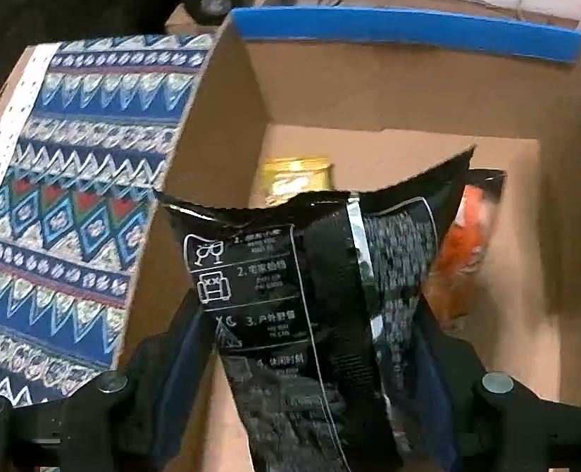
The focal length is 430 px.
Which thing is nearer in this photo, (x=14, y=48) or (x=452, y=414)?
(x=452, y=414)

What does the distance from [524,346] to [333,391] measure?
194 mm

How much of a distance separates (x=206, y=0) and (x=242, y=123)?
1.779ft

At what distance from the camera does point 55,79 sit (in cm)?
36.7

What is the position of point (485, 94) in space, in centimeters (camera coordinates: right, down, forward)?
(13.0, -9.2, 25.6)

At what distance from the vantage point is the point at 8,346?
275mm

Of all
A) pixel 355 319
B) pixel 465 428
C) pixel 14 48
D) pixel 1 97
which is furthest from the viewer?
pixel 14 48

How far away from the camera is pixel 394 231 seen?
106 millimetres

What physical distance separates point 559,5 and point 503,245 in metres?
0.84

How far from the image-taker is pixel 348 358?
3.97 inches

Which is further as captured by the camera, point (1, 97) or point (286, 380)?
point (1, 97)

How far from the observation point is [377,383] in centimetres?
10.1

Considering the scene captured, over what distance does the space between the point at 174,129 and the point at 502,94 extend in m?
0.25

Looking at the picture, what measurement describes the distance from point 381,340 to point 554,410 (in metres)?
0.04

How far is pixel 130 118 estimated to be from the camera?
1.139 ft

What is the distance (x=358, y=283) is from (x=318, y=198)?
2.4 centimetres

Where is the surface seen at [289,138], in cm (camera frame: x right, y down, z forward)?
(-0.1, -7.4, 32.2)

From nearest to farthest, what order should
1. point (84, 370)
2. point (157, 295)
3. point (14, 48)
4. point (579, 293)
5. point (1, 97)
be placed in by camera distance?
point (157, 295) → point (579, 293) → point (84, 370) → point (1, 97) → point (14, 48)

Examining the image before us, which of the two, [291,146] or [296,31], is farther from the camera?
[291,146]

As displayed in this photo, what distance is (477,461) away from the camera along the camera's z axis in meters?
0.07

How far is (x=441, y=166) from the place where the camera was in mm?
115

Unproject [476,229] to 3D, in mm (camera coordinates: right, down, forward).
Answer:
(98, -2, 214)

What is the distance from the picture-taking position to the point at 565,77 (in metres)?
0.22
